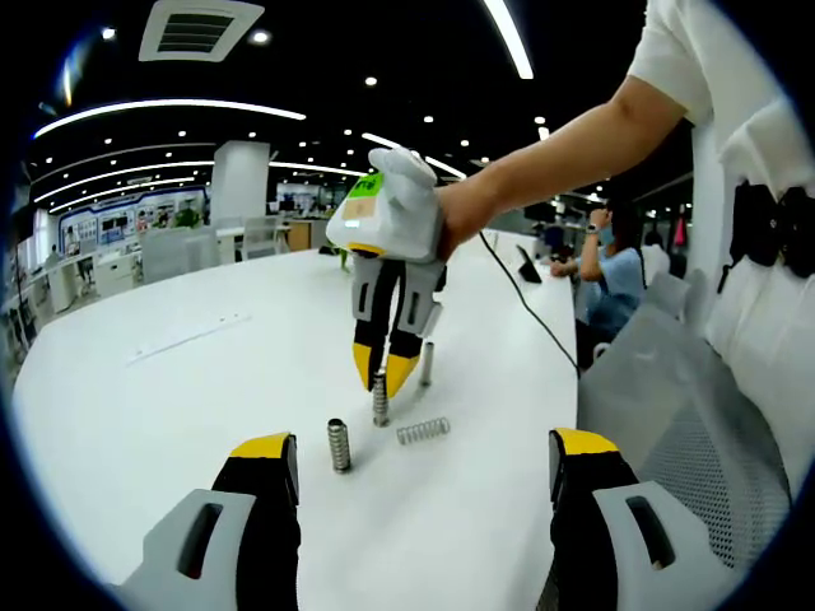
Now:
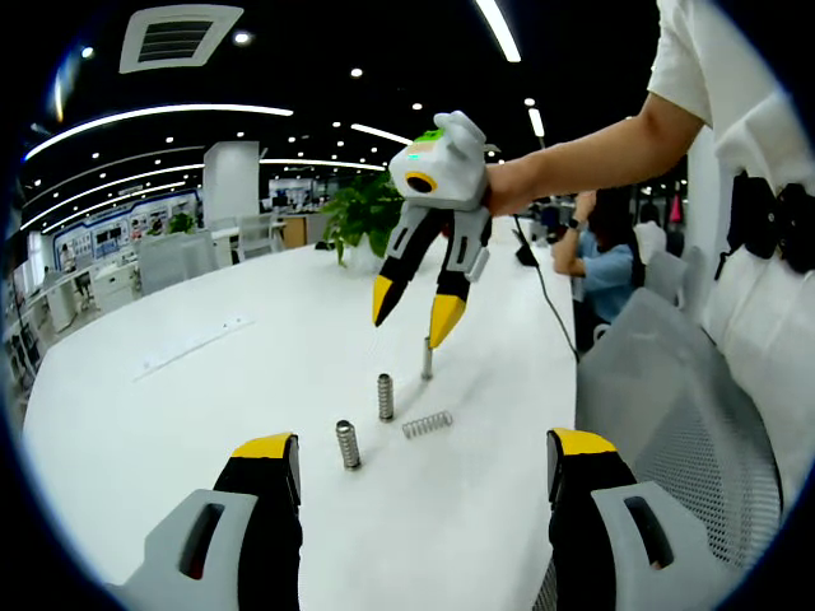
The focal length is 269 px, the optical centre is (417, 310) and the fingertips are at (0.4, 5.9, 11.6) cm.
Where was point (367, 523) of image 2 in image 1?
[357, 527]
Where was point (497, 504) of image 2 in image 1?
[493, 513]
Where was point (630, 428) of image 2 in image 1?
[633, 441]
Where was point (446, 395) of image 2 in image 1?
[443, 402]
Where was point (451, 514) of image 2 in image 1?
[446, 519]
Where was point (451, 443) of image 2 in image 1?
[447, 450]
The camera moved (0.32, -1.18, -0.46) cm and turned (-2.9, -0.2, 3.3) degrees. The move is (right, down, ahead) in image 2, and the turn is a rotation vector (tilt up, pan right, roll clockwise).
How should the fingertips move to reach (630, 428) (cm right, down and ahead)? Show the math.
In image 1: (633, 441)
Lens distortion: too large to triangulate
Depth by eye: about 20.0 cm
Right of the camera: about 22.9 cm
Down from the camera: about 12.7 cm
From the fingertips = (right, down, depth) - fingertips = (22.9, 12.7, 20.0) - (0.4, 5.9, 11.6) = (22.5, 6.8, 8.4) cm
Would the fingertips close on that exact spot? no
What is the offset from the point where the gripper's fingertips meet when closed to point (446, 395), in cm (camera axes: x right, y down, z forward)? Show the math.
In image 1: (443, 402)
Lens distortion: too large to triangulate
Depth by eye: about 31.9 cm
Right of the camera: about 3.5 cm
Down from the camera: about 10.4 cm
From the fingertips = (right, down, depth) - fingertips = (3.5, 10.4, 31.9) - (0.4, 5.9, 11.6) = (3.1, 4.5, 20.3) cm
Would the fingertips close on that exact spot? no
